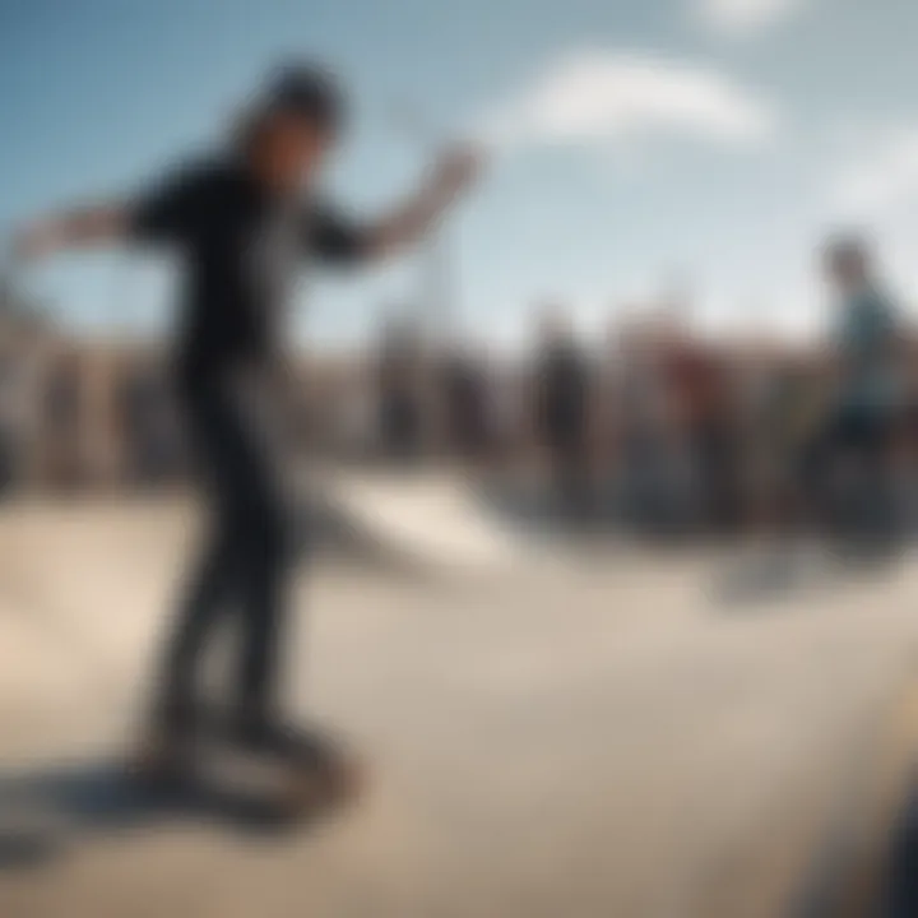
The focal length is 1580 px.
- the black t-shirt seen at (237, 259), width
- Around 0.51 m.
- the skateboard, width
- Around 0.18 m.
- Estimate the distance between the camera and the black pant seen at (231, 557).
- Around 3.92 m.
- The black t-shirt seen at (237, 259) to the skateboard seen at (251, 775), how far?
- Around 1.29 m.
